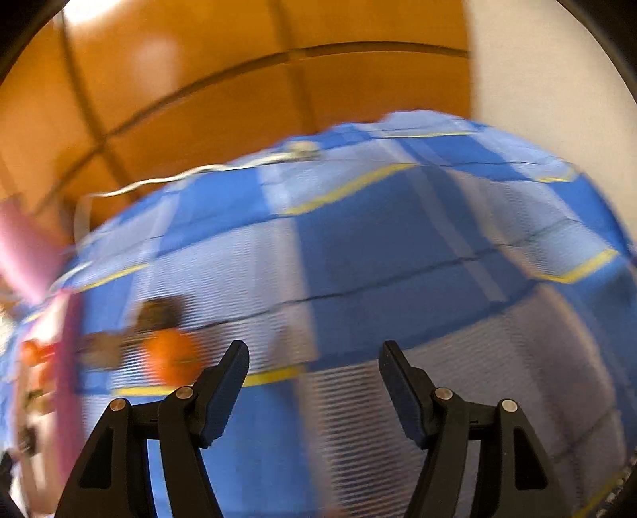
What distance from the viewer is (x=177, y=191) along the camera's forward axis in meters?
0.34

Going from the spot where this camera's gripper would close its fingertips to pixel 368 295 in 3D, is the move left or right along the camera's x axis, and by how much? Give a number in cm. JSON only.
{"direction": "right", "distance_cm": 3.5}

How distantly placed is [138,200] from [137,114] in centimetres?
18.6

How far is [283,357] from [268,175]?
20.4 centimetres

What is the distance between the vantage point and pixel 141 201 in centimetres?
37.5

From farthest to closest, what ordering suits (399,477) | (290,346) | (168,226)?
(168,226) → (290,346) → (399,477)

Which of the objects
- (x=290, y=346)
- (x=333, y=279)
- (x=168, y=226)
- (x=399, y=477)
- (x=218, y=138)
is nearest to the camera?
(x=399, y=477)

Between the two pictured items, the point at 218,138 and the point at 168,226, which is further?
the point at 218,138

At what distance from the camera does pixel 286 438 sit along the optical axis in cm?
10.9

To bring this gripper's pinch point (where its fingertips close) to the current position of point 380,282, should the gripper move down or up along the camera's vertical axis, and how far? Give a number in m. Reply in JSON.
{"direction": "up", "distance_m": 0.034}

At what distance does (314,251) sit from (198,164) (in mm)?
349

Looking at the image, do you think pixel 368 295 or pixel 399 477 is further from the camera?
pixel 368 295

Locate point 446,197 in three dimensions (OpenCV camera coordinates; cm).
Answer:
(11.8, -7.1, 18.5)

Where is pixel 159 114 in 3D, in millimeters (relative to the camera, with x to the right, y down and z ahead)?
(-274, -290, 298)

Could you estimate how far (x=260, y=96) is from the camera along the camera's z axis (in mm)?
325

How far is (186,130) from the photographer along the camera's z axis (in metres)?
0.34

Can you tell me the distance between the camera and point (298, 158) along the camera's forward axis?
0.973 ft

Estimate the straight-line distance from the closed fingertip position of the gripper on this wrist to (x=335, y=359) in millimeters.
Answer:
16

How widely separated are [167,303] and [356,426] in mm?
160

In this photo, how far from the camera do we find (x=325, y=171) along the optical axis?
0.23 metres

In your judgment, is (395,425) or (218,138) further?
(218,138)

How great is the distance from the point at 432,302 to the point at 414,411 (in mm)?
93

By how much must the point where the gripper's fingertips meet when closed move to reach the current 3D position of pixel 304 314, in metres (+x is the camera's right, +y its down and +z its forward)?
(-0.007, -0.013, 0.030)

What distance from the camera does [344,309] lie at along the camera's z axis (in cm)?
15.6

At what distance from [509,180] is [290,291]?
291 millimetres

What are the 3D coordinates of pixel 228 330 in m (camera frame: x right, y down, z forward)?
(-0.060, 0.037, 0.163)

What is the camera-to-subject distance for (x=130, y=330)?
184mm
